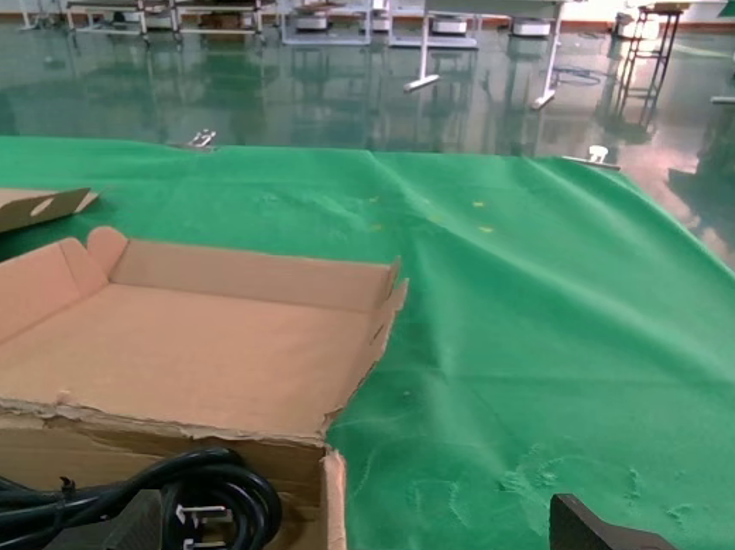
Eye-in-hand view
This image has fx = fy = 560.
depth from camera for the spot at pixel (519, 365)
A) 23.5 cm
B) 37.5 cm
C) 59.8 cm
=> B
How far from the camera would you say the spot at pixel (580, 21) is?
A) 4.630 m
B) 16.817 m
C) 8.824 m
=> A
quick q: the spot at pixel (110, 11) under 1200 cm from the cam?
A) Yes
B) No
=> A
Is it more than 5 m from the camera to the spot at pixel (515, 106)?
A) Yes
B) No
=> B
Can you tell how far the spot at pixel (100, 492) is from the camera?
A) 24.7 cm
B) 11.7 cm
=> A
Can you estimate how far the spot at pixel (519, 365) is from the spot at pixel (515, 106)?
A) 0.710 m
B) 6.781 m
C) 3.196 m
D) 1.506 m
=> C
